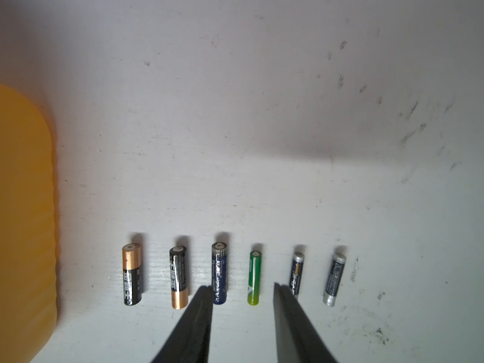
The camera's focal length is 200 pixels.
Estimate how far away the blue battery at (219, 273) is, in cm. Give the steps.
Physical size ~ 5.0 cm
Edge pixels: (219, 241), (219, 304)
Size in the image = 304 - 241 = 63 px
Depth = focal length * physical size / size in the image = 200 * 5.0 / 63 = 15.9 cm
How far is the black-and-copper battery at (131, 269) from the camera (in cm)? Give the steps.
Physical size ~ 4.9 cm
Edge pixels: (131, 243), (133, 304)
Size in the image = sqrt((133 - 131)**2 + (304 - 243)**2) = 61 px
Depth = focal length * physical size / size in the image = 200 * 4.9 / 61 = 16.1 cm
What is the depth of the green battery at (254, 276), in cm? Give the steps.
Physical size ~ 4.4 cm
Edge pixels: (252, 305), (256, 251)
Size in the image = sqrt((256 - 252)**2 + (305 - 251)**2) = 54 px
Depth = focal length * physical size / size in the image = 200 * 4.4 / 54 = 16.3 cm
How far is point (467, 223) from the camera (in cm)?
16.9
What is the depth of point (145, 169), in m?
0.170
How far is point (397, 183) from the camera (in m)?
0.166
